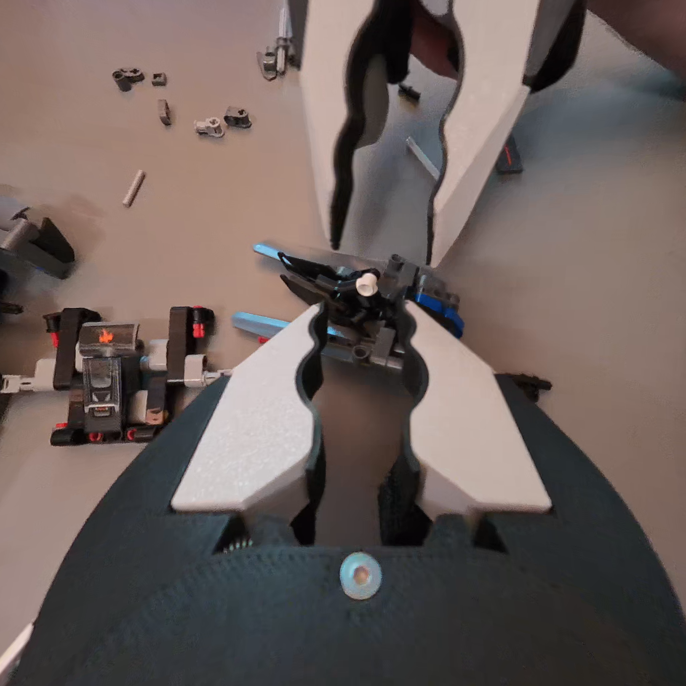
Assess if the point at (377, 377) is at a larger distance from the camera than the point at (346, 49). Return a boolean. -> true
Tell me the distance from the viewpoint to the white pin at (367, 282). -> approx. 15.2cm
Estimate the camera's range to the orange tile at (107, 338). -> approx. 15.6cm
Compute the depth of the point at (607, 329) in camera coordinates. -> approx. 18.2cm
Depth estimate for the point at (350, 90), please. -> approx. 12.3cm
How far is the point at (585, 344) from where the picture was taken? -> approx. 17.9cm
